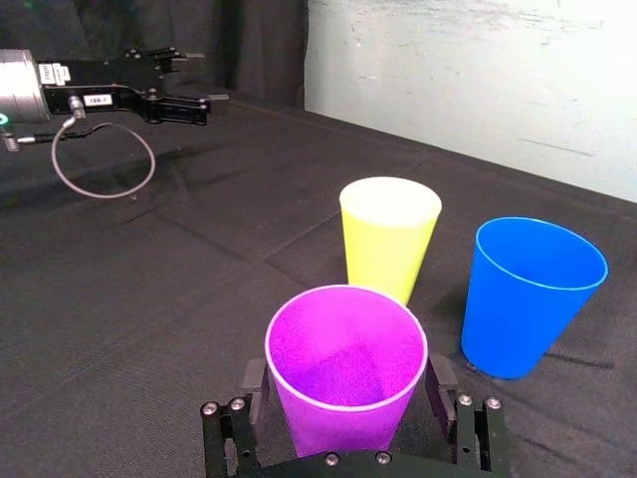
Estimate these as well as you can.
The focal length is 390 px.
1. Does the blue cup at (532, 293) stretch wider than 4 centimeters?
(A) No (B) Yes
B
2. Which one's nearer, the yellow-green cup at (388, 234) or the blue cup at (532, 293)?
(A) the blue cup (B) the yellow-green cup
A
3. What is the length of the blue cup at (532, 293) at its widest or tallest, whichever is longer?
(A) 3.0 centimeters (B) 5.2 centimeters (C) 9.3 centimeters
C
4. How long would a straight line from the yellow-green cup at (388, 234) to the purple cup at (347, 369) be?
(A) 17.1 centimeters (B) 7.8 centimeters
B
